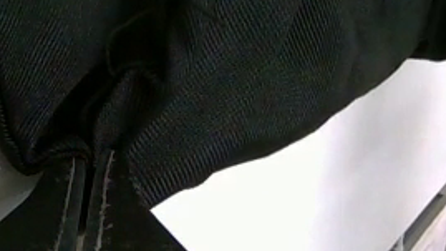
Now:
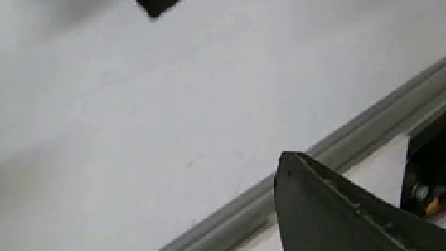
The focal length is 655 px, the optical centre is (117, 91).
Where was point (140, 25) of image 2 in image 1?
out of view
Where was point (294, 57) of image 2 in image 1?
out of view
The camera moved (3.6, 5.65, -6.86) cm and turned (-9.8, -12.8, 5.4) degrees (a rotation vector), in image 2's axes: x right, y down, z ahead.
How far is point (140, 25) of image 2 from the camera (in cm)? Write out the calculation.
Same point in image 1: out of view, so can't triangulate
Estimated depth: about 25.7 cm
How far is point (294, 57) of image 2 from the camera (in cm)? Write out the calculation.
Same point in image 1: out of view, so can't triangulate
Estimated depth: about 34.0 cm
